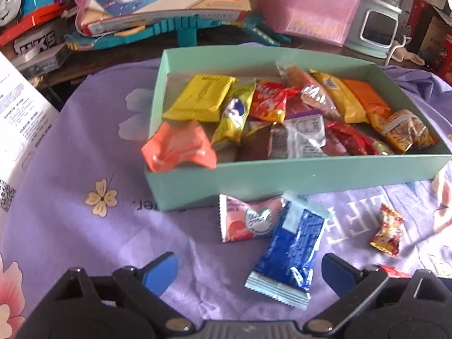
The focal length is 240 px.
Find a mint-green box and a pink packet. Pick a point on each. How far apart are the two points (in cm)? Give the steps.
Mint-green box: pixel (189, 186), depth ≈ 19.2 cm
Pink packet: pixel (243, 220), depth ≈ 20.9 cm
Difference across the image ≈ 5.2 cm
Depth difference = 20.9 - 19.2 = 1.7 cm
Total distance = √(difference across the image² + depth difference²) = √(5.2² + 1.7²) = 5.5 cm
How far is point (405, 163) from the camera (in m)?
0.230
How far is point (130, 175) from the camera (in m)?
0.231
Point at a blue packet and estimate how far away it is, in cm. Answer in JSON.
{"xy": [282, 274], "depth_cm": 18.1}
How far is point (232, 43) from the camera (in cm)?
41.1
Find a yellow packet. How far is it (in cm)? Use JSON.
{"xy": [353, 112], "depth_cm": 30.0}
